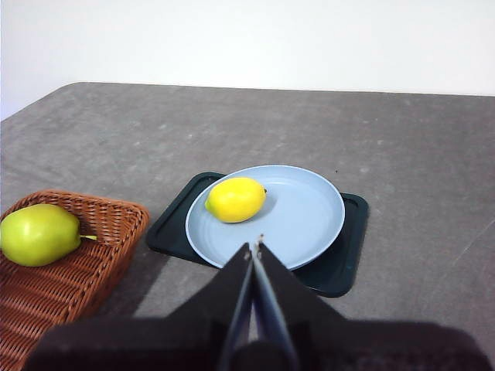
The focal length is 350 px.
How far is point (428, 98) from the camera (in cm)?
68.0
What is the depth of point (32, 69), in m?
1.02
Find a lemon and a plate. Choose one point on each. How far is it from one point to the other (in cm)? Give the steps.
Lemon: at (236, 199), depth ≈ 43.1 cm
Plate: at (299, 219), depth ≈ 44.8 cm
Gap across the image ≈ 8.5 cm
Depth gap = 44.8 − 43.1 = 1.7 cm
Straight-line distance = √(gap across the image² + depth gap²) = √(8.5² + 1.7²) = 8.7 cm
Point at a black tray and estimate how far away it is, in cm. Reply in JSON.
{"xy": [329, 274], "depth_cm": 38.5}
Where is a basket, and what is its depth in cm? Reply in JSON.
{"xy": [63, 291], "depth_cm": 40.2}
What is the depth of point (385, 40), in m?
0.67
